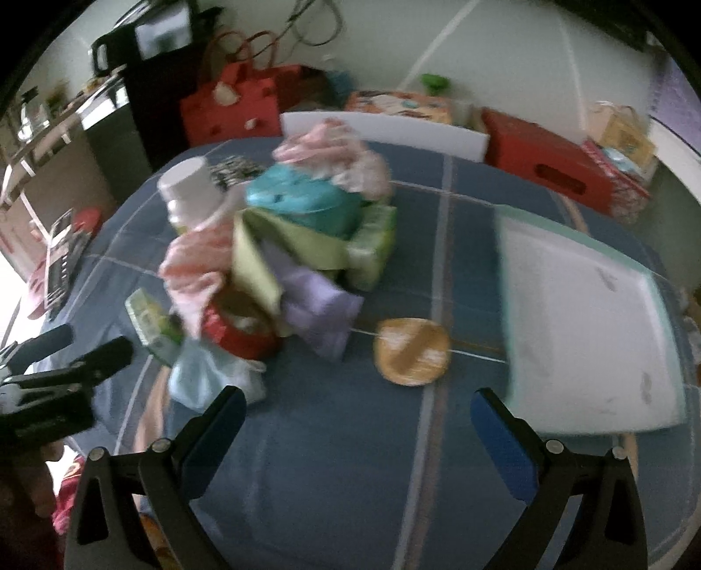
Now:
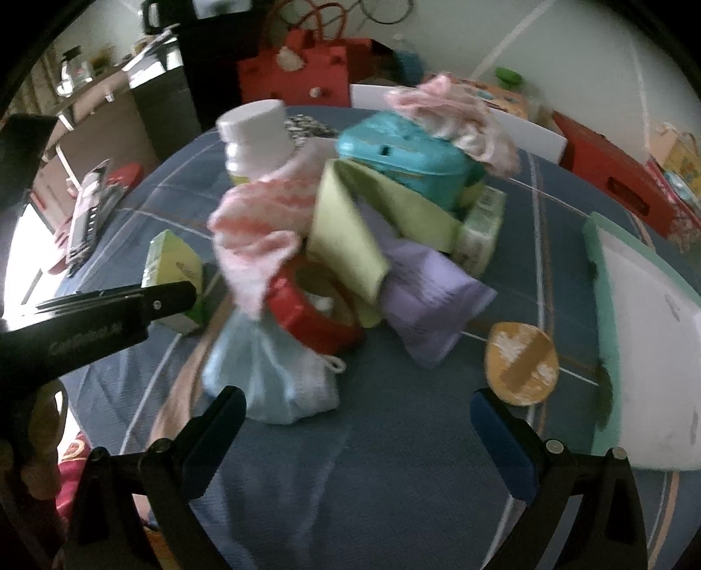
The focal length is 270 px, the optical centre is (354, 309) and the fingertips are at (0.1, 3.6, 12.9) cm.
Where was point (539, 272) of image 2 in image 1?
[438, 269]
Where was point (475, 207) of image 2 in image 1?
[359, 228]
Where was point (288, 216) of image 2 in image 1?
[218, 256]
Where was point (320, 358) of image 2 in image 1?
[246, 363]
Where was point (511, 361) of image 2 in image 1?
[395, 350]
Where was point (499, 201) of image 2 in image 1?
[388, 217]
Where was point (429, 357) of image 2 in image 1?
[328, 353]
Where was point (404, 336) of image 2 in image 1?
[307, 339]
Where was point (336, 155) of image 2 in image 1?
[245, 206]
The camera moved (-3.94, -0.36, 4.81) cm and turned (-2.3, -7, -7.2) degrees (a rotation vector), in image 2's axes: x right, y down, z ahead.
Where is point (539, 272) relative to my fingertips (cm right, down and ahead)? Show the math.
Match in image 1: (438, 269)
Lens distortion: too large to triangulate
Depth by eye ≈ 18.3 cm
Right of the camera ≈ 15.2 cm
Down from the camera ≈ -3.0 cm
From the fingertips = (right, down, depth) - fingertips = (15.2, -3.0, 18.3) - (0.1, 3.6, 12.9) = (15.1, -6.6, 5.4) cm
Would closing now pinch that exact spot? no
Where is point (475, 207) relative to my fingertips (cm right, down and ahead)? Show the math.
Match in image 1: (359, 228)
Lens distortion: too large to triangulate
Depth by eye ≈ 15.6 cm
Right of the camera ≈ 7.9 cm
Down from the camera ≈ -6.7 cm
From the fingertips = (right, down, depth) - fingertips = (7.9, -6.7, 15.6) - (0.1, 3.6, 12.9) = (7.8, -10.3, 2.7) cm
Would closing now pinch that exact spot? no
